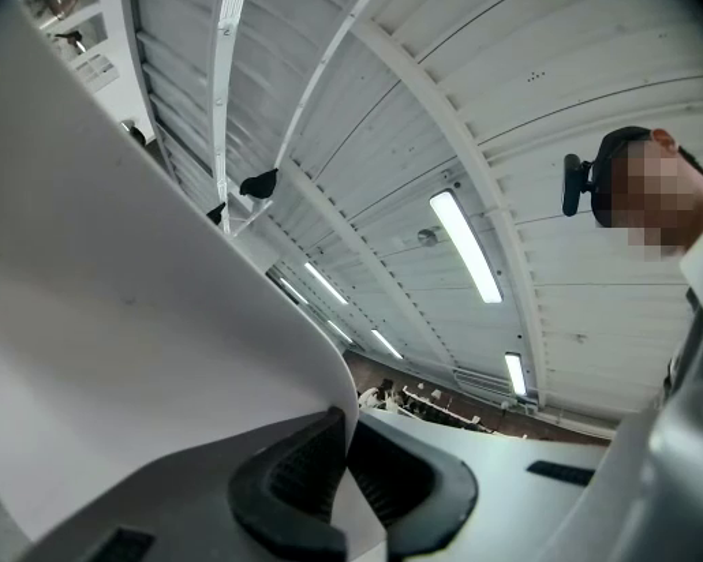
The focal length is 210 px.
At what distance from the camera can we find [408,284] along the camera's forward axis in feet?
9.540

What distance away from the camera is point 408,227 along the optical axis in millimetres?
2220

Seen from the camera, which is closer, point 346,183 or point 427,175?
point 427,175

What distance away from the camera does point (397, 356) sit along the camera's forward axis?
13.387 feet

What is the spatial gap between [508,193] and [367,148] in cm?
126.5

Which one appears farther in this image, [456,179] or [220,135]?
[456,179]

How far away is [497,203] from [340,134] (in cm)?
153.2

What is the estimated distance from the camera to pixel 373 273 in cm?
292.4

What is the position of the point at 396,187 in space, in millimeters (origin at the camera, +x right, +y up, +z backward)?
(447, 928, -1961)

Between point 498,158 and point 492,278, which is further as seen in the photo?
point 492,278

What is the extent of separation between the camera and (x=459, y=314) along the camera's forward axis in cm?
272.5

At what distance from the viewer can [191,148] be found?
2.377ft

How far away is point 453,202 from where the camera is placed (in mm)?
1370

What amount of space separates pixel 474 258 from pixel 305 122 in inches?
83.76

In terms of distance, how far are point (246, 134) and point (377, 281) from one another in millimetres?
2457

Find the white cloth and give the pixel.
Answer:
[107, 321]

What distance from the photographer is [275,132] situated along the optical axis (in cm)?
94.9

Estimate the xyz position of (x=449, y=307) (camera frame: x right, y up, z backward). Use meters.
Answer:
(1.385, -0.356, -2.751)
